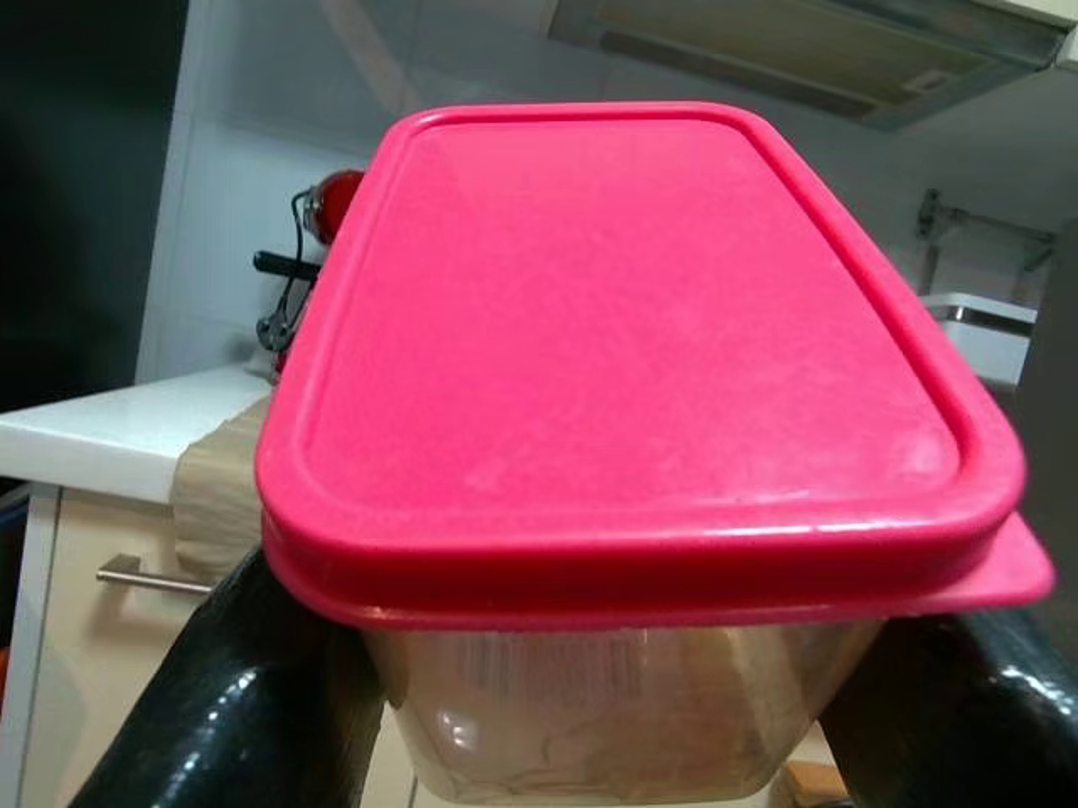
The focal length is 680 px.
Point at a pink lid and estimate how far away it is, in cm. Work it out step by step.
Position in the image: (640, 337)
Edges: (286, 374), (957, 355)
Apparent size = √((957 − 286)² + (374 − 355)²) = 671 px
Physical size ≈ 5.9 cm
Distance = focal length × physical size ÷ apparent size = 680 × 5.9 ÷ 671 = 6.0 cm
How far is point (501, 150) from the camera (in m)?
0.087
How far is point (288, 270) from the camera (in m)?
0.838
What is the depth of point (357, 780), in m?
0.076
